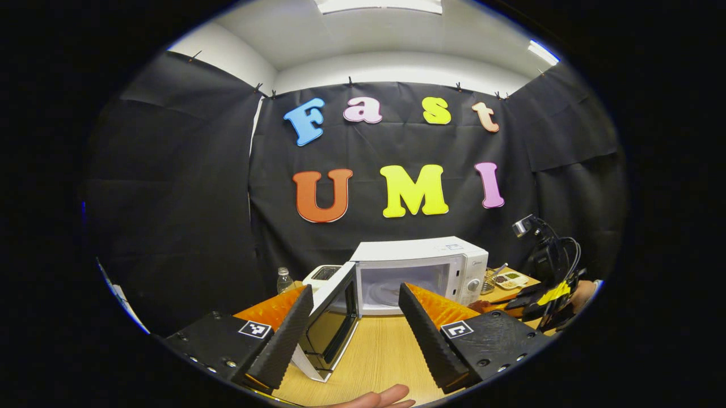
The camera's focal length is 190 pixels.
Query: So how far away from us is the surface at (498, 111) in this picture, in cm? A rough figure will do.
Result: Looks like 82cm.
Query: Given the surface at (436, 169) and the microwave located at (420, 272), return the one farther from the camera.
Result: Farther: the surface at (436, 169)
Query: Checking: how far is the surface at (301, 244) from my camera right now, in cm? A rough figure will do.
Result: Depth: 84cm.
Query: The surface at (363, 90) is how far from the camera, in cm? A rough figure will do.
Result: Looks like 91cm.
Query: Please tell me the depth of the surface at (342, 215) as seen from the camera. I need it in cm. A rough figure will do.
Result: About 86cm.
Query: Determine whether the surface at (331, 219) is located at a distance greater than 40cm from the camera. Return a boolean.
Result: True
